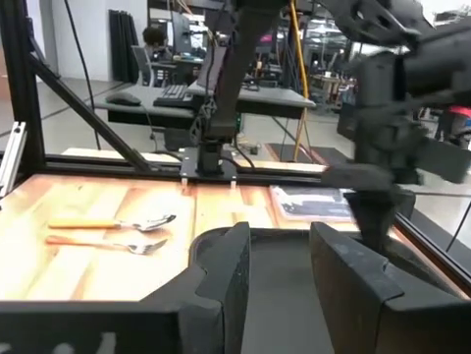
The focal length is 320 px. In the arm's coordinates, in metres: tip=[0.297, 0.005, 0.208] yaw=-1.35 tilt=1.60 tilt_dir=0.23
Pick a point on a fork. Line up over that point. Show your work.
Fork: pixel (139, 249)
Spot straight below the gripper: below the image
Offset right in the image: about -0.155 m
Offset up in the image: about 0.314 m
Image right, in the arm's axes = (cos(yaw), sin(yaw)) = (cos(-1.35), sin(-1.35)) = (0.219, -0.976)
Image up, in the arm's axes = (-sin(yaw), cos(yaw)) = (0.976, 0.219)
Move = offset right * image right + offset up * image up = -0.155 * (0.219, -0.976) + 0.314 * (0.976, 0.219) = (0.273, 0.220) m
Target = tip + move = (0.297, 0.005) + (0.273, 0.220) = (0.570, 0.225) m
Length of the move = sqrt(0.273^2 + 0.220^2) = 0.351 m
Already lined up (within 0.02 m)? 0.351 >= 0.02, so no
